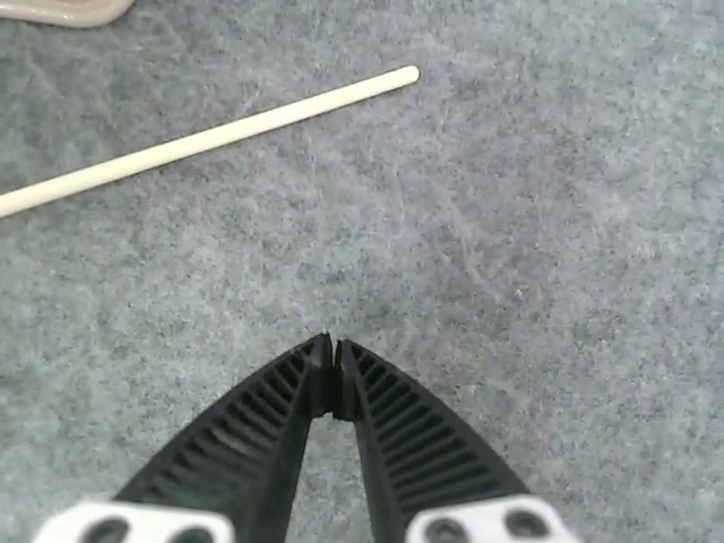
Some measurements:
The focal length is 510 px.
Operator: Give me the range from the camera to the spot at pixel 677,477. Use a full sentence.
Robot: The spot at pixel 677,477 appears at a camera distance of 17.6 centimetres.
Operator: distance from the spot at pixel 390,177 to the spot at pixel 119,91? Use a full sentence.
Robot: The actual distance between the spot at pixel 390,177 and the spot at pixel 119,91 is close to 9.0 centimetres.
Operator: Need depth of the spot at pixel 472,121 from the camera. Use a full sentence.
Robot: The distance from the camera to the spot at pixel 472,121 is 18.2 centimetres.
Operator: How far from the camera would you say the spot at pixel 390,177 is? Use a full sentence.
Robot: The picture puts the spot at pixel 390,177 at a depth of 17.3 centimetres.
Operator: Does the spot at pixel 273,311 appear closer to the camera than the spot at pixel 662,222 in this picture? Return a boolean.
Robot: True
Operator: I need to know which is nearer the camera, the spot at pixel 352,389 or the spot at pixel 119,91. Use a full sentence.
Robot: Comparing how far the spot at pixel 352,389 and the spot at pixel 119,91 are from the camera, the nearer is the spot at pixel 352,389.
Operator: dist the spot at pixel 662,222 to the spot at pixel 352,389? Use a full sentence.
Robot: A string stretched from the spot at pixel 662,222 to the spot at pixel 352,389 would measure 14.2 centimetres.
